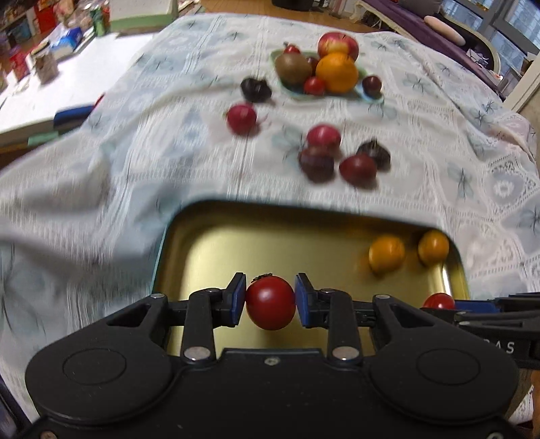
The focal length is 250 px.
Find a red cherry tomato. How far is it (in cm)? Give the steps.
Position in the image: (270, 307)
Edges: (266, 275), (274, 330)
Apparent span = sqrt((274 - 266)**2 + (330 - 275)**2) = 56 px
Actual span ~ 3.2 cm
Distance = focal length * actual span / apparent span = 250 * 3.2 / 56 = 14.3 cm
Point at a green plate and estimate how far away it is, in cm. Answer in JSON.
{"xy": [297, 93], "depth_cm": 34.6}
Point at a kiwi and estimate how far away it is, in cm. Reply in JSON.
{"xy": [293, 69], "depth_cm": 32.9}
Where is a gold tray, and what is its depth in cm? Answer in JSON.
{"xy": [214, 239], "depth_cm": 22.8}
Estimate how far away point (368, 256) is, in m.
0.245
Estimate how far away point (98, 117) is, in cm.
36.8
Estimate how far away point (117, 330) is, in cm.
6.2
